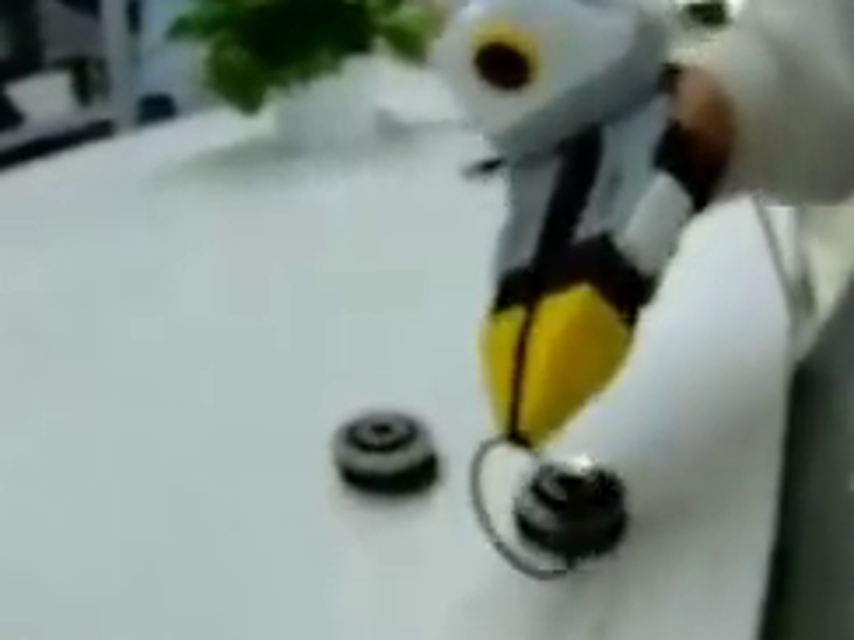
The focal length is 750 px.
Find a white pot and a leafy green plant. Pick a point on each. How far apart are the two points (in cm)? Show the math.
White pot: at (337, 110), depth ≈ 93.6 cm
Leafy green plant: at (274, 22), depth ≈ 85.6 cm
Offset in the image plane ≈ 12.0 cm
Depth offset = 93.6 - 85.6 = 8.0 cm
Distance = sqrt(offset in the image plane^2 + depth offset^2) = sqrt(12.0^2 + 8.0^2) = 14.4 cm
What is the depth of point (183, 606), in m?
0.235
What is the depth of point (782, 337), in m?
0.406
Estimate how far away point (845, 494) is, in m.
0.268
